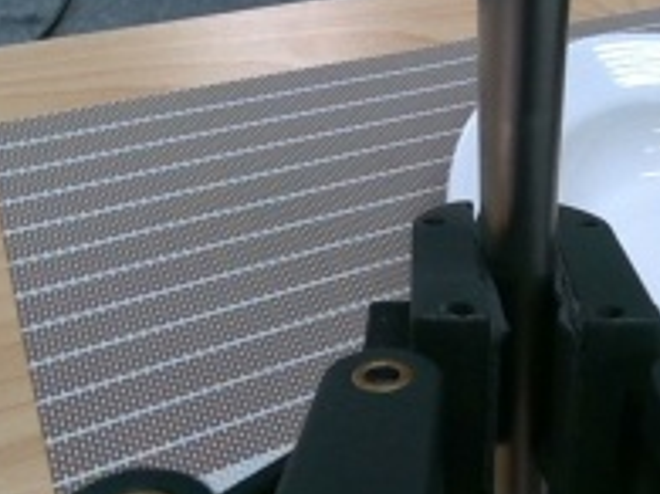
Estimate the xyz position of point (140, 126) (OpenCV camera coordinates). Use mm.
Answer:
(-68, -44, 288)

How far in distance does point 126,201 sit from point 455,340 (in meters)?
0.208

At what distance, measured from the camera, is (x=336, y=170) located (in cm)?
28.0

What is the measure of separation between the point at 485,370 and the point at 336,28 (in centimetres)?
27.3

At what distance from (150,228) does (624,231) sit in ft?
0.552

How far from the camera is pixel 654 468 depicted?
7.2 centimetres

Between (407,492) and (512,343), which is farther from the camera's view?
(512,343)

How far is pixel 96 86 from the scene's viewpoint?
30.0 cm

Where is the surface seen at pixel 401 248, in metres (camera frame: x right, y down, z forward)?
(0.026, 0.001, 0.261)

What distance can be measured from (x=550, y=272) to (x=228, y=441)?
0.150m

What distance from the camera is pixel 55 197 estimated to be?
26.8cm

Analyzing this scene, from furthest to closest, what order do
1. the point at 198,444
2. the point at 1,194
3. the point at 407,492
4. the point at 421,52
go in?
the point at 421,52
the point at 1,194
the point at 198,444
the point at 407,492

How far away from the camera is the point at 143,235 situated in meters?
0.260

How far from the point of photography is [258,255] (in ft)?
0.841

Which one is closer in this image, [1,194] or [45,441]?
[45,441]

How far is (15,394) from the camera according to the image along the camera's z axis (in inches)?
8.87

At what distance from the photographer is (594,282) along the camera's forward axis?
0.276 feet

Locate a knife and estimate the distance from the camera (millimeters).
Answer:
(522,89), 80 millimeters
